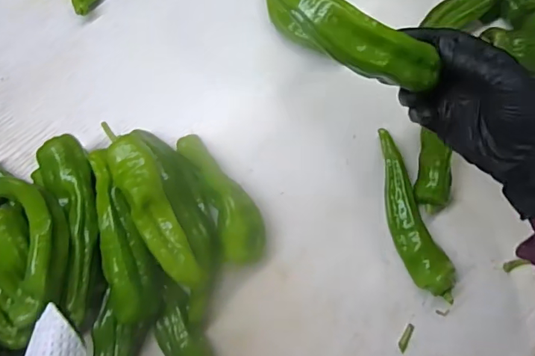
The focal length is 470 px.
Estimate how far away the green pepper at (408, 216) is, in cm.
44.4
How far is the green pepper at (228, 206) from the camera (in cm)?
45.4
